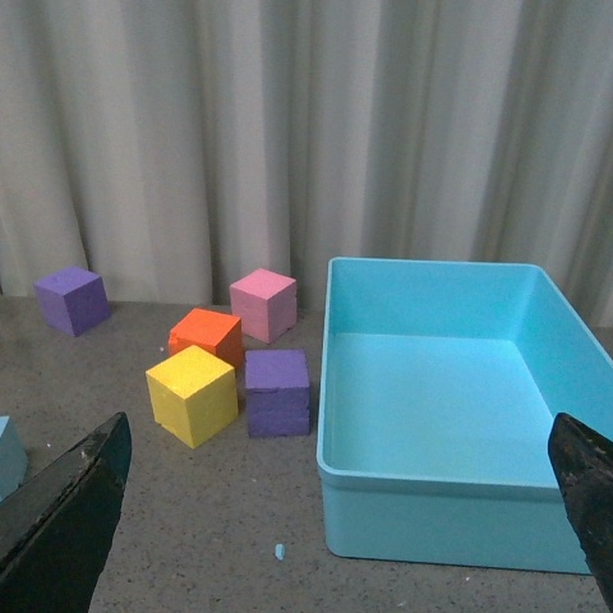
(1) width of the purple block at <73, 300> (centimeters)? Round it.
Solution: 8 centimeters
(2) Give the depth of the yellow block at <192, 386> relative to the camera. Give it in centimeters. Round it.
Solution: 45 centimeters
(3) From the yellow block at <192, 386>, how far is the purple block at <73, 300> (centimeters)? Round it.
Solution: 26 centimeters
